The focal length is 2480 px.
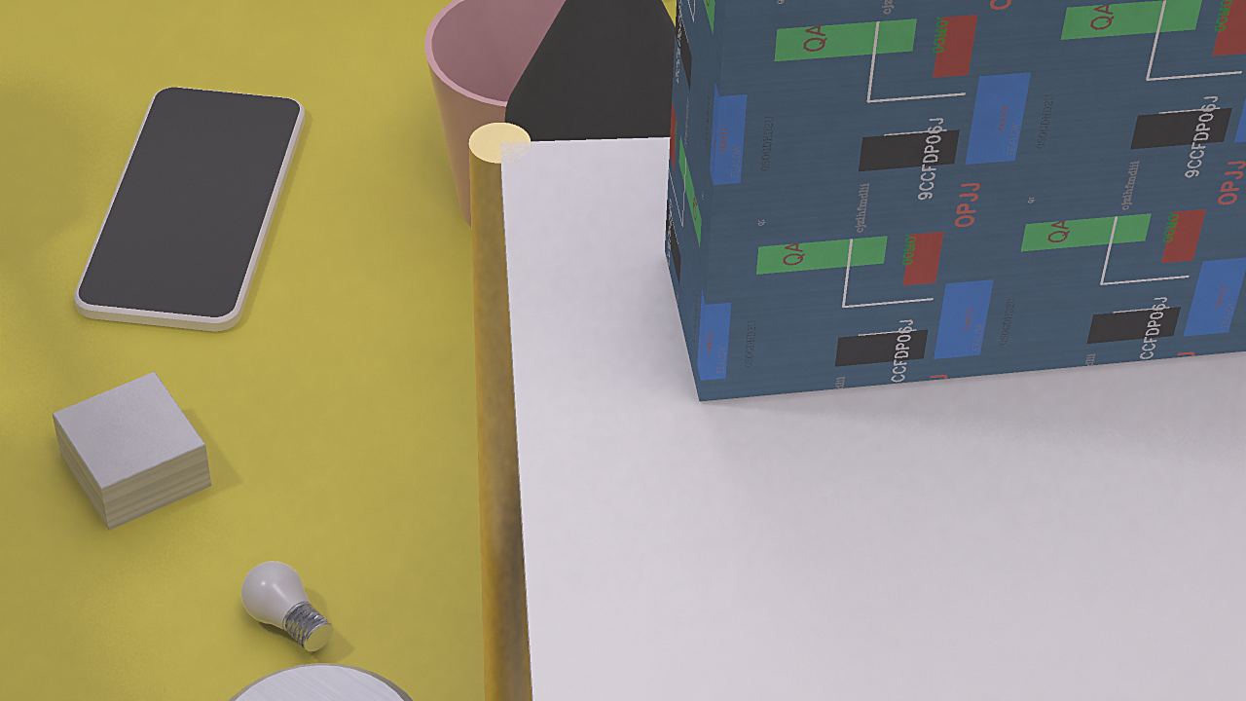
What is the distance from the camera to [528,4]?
1096 mm

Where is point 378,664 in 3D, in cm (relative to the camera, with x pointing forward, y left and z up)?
(94.5, 9.3, -11.9)

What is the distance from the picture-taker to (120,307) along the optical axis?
3.491ft

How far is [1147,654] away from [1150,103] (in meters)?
0.13

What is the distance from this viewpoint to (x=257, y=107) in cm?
115.8

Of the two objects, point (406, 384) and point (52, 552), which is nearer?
point (52, 552)

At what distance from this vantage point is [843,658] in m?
0.57

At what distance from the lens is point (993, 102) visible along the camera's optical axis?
57.1 cm

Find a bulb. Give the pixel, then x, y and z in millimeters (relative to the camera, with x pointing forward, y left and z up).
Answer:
(284, 604), at (940, 128, -96)

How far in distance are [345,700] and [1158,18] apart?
1.209 ft

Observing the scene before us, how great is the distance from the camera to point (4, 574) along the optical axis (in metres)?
0.97

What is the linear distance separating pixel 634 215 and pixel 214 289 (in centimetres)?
43.3

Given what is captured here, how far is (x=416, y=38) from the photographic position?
120.9cm

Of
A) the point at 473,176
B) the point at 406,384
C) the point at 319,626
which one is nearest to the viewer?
the point at 473,176

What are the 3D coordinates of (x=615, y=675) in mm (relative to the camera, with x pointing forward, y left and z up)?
(570, 2, -75)

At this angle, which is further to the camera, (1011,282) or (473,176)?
(473,176)

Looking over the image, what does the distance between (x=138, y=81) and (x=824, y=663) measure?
0.70m

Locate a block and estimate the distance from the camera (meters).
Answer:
(131, 450), 0.984 meters

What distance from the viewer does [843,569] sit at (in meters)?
0.59
